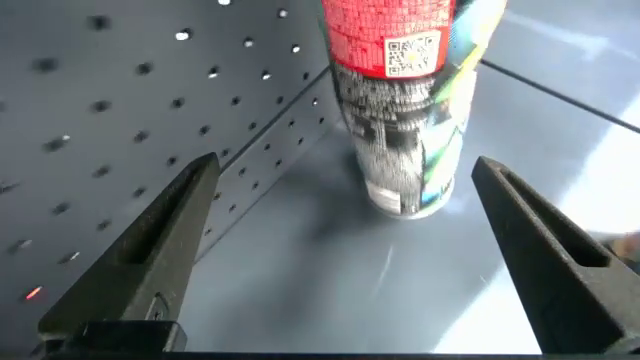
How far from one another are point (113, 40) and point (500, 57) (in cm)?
28.1

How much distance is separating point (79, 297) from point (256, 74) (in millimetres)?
157

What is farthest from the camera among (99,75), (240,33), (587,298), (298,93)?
(298,93)

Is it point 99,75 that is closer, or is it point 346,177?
point 99,75

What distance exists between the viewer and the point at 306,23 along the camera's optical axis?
202 millimetres

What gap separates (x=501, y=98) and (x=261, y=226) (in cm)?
21.3

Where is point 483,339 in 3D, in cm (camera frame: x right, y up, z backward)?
(9.6, -9.3, -19.6)

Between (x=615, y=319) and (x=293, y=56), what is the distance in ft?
0.638

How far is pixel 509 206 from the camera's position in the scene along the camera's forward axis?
0.329ft

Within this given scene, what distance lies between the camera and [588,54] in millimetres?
266

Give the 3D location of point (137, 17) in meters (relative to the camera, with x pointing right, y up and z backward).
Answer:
(-0.076, 0.068, -0.137)

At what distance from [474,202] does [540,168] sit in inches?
2.06

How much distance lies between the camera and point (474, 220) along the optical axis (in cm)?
22.7

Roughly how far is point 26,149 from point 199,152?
82 mm

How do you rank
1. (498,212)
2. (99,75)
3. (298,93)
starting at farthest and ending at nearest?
(298,93) → (99,75) → (498,212)

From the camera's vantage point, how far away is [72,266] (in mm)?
185

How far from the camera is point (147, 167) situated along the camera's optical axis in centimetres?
18.3

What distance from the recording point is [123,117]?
0.158 m

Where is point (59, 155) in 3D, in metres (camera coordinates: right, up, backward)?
(-0.115, 0.012, -0.146)

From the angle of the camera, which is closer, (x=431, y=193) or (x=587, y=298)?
(x=587, y=298)

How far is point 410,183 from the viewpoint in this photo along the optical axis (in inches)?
7.27

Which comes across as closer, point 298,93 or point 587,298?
point 587,298

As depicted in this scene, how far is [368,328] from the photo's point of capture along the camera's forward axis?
21.2 cm
